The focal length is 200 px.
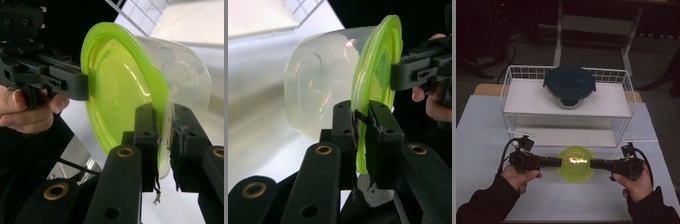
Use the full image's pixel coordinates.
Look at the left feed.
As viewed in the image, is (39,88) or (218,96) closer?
(39,88)

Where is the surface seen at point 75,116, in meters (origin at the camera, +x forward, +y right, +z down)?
(0.523, -0.089, 0.011)

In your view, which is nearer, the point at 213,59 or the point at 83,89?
the point at 83,89

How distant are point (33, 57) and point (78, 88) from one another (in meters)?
0.08

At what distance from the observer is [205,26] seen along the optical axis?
27.9 centimetres

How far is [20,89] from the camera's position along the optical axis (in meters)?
0.22

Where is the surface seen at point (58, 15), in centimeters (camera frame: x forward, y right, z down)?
(99.2, -24.7, -45.3)

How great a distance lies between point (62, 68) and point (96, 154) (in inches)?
9.29

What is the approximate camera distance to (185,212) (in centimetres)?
21.5

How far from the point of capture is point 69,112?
1.833 ft

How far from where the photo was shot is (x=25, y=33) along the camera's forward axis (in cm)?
23.5

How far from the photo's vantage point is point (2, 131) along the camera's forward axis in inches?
11.76

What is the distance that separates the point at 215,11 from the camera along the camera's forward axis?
275 millimetres

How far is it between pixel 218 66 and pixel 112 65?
18.8cm

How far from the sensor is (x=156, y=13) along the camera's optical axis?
0.42 meters

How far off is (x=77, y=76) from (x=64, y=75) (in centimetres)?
1.3

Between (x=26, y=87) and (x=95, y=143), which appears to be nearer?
(x=26, y=87)
